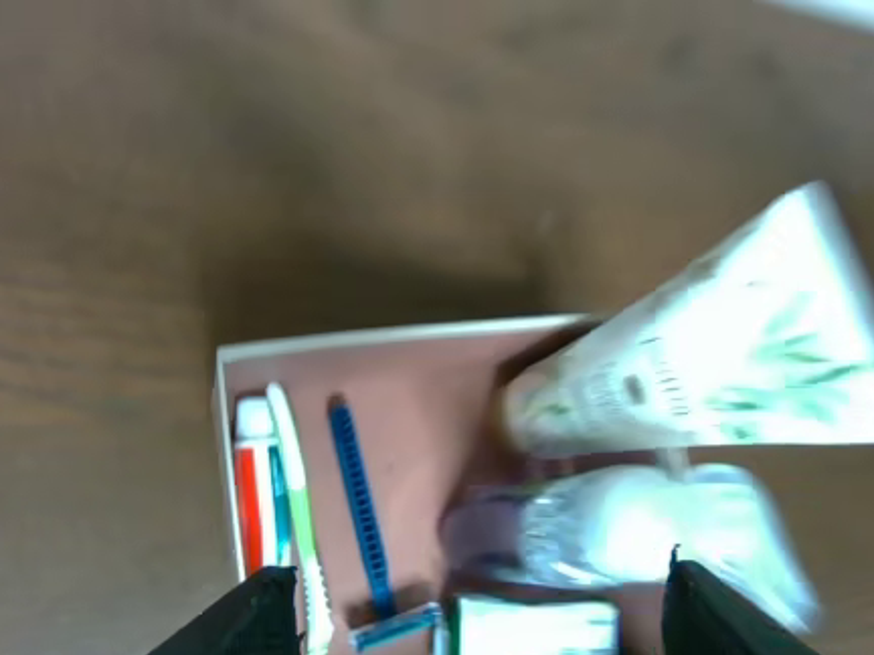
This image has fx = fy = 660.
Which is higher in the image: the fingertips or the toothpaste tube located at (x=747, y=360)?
The toothpaste tube located at (x=747, y=360).
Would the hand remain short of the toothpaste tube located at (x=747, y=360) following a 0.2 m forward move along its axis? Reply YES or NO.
NO
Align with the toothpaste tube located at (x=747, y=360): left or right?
Right.
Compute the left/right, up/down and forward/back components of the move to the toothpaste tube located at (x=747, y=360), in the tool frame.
Right: 0.092 m / down: 0.021 m / forward: 0.122 m.
